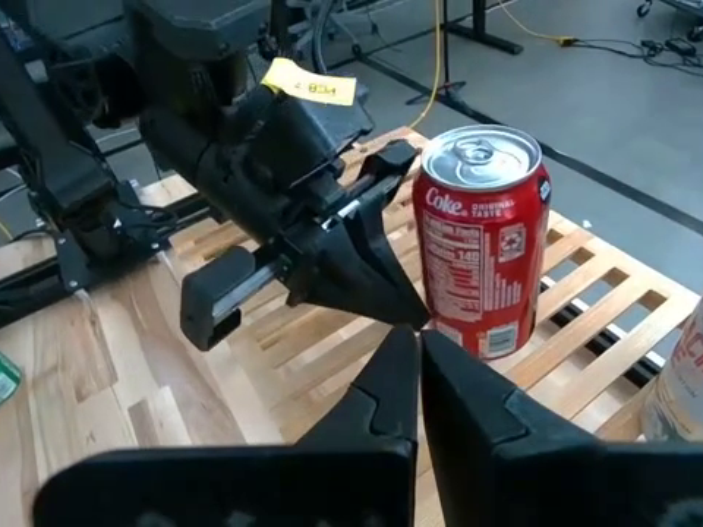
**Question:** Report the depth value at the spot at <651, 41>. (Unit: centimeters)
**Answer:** about 273.1 centimeters

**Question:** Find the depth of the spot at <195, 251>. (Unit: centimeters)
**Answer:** about 39.8 centimeters

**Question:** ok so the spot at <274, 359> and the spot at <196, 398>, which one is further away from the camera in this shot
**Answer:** the spot at <196, 398>

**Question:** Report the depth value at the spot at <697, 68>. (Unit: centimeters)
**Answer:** about 246.3 centimeters

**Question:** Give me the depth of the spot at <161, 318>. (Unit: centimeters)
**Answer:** about 58.7 centimeters

